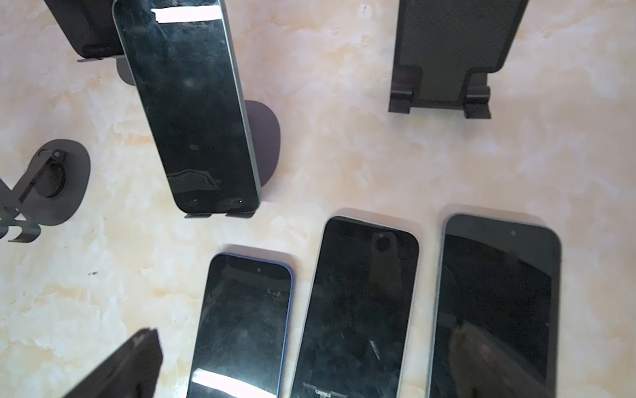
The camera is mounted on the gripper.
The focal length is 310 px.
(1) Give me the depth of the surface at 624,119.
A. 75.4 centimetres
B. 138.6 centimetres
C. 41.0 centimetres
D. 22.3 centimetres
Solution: D
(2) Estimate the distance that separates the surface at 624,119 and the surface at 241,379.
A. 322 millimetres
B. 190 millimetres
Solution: A
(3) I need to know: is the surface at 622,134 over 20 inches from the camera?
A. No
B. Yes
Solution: A
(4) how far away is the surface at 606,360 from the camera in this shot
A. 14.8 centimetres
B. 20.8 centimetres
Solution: B
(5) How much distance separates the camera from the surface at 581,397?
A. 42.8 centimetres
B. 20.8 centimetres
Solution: B
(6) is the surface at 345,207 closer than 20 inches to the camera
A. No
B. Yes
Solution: B
